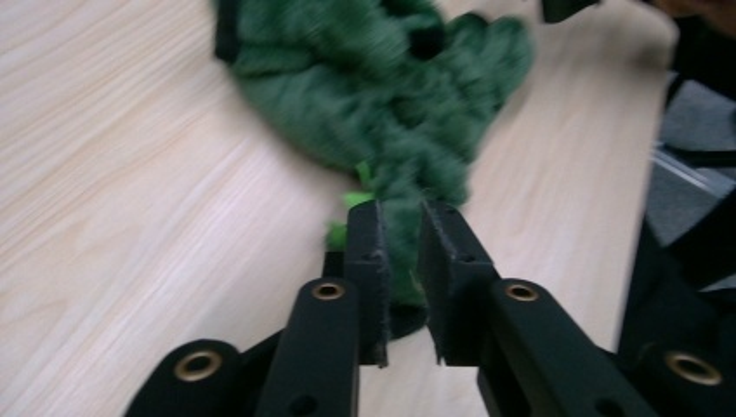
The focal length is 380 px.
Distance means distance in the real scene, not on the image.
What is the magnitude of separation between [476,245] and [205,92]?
0.652 ft

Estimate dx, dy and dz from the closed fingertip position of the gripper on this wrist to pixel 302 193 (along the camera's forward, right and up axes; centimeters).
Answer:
(9.0, -4.5, 1.6)

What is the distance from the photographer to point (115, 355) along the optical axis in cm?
15.5

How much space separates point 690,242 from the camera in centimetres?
43.3

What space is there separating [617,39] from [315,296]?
0.375 m

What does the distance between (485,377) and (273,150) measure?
172 millimetres

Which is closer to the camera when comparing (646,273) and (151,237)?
(151,237)

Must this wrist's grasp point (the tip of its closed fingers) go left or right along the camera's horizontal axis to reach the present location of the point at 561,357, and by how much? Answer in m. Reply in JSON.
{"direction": "right", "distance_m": 0.018}

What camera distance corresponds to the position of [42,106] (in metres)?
0.198

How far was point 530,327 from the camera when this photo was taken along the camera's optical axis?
0.198 ft

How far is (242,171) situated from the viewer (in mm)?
203

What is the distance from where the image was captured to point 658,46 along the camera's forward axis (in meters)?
0.329

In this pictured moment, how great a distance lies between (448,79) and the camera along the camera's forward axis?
0.680ft

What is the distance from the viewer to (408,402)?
0.168 metres

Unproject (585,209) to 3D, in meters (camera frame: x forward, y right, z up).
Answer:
(0.234, 0.136, 0.000)

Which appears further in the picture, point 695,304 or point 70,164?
point 695,304

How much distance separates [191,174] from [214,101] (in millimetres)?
50

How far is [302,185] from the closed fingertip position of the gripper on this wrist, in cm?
10.5

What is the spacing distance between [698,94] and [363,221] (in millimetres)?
1957

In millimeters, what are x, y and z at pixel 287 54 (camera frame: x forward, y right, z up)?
(195, -42, 80)

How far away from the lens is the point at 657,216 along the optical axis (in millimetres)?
1181

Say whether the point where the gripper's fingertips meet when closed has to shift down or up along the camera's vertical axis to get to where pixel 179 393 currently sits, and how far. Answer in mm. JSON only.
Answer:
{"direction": "down", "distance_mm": 18}

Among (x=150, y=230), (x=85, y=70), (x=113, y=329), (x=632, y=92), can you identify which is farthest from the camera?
(x=632, y=92)

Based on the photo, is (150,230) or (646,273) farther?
(646,273)

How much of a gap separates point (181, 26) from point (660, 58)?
380 millimetres

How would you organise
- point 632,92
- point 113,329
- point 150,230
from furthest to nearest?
point 632,92
point 150,230
point 113,329

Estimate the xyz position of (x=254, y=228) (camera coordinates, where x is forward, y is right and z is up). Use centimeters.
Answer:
(19.0, -5.7, -1.0)
